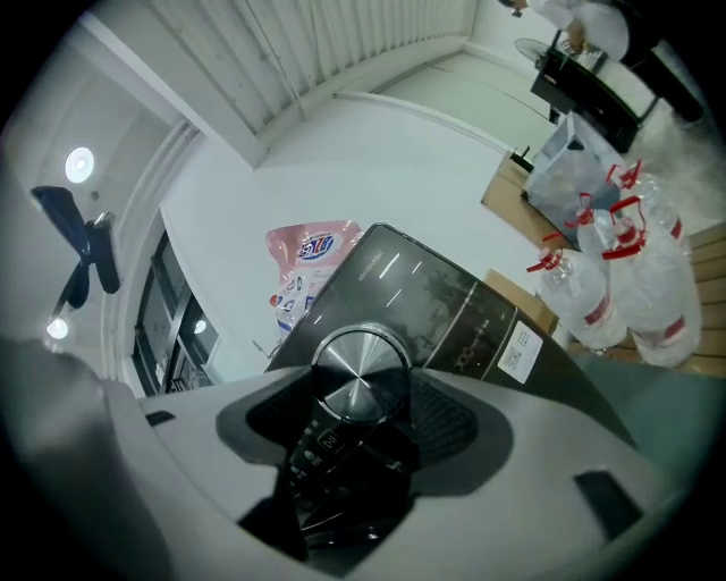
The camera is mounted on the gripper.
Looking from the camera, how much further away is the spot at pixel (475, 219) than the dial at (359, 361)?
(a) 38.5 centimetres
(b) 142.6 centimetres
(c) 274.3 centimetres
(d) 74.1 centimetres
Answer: d
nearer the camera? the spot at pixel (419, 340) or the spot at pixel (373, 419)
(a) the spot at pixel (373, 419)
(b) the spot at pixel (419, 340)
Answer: a
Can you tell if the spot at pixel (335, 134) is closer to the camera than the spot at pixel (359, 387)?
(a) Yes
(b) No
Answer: b
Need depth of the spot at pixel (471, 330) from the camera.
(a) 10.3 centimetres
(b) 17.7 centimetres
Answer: a
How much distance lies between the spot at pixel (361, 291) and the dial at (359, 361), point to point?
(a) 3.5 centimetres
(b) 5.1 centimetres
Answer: b
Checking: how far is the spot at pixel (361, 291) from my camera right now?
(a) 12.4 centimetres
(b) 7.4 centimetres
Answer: a
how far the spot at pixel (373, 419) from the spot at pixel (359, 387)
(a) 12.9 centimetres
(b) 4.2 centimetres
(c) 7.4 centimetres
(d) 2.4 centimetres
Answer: d
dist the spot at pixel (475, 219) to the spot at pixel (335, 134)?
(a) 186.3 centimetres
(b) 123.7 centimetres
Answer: b
